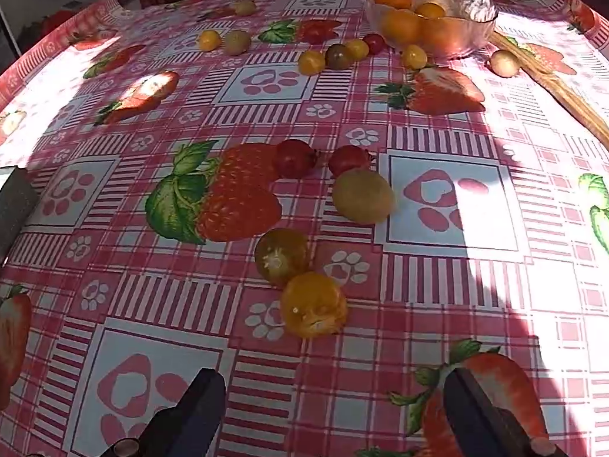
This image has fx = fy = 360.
Q1. Could you tell me whether the yellow cherry tomato seen at 314,307 would fit into a gap 0.4 inches wide?
A1. no

Q2. Which is nearer to the camera, would you say: the yellow cherry tomato seen at 314,307 or the long wooden stick?
A2. the yellow cherry tomato

